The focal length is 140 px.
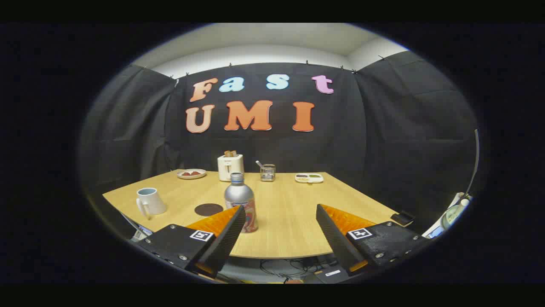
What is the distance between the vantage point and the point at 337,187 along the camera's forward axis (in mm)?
639

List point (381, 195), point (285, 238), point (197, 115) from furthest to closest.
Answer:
point (197, 115), point (381, 195), point (285, 238)

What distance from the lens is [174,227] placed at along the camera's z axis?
0.068 m

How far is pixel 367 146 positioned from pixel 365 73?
2.499 ft

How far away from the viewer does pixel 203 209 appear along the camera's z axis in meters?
0.396

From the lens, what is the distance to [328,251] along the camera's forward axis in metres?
0.201

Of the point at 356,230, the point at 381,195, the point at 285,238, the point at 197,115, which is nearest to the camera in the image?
the point at 356,230

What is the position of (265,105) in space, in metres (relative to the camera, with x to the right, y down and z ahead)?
(-0.081, -0.442, 0.983)

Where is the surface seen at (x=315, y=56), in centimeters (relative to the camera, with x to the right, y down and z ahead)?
(40.8, -119.9, 101.1)

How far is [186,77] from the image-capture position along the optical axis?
3.091ft

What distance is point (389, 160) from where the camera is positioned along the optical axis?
73.8 cm

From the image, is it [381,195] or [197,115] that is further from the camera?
[197,115]

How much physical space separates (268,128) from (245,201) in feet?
2.653

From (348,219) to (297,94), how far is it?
1.073 meters

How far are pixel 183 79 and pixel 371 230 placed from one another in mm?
1671

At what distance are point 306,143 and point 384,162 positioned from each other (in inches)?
25.37

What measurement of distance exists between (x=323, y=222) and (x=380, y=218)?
354mm

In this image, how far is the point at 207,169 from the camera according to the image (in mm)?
1040

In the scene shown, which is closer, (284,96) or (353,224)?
(353,224)

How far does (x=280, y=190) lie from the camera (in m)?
0.650

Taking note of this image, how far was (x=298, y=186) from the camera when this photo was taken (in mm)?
712

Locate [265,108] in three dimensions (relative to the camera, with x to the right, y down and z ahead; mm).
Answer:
(-87, -414, 986)

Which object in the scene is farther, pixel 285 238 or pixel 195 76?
pixel 195 76
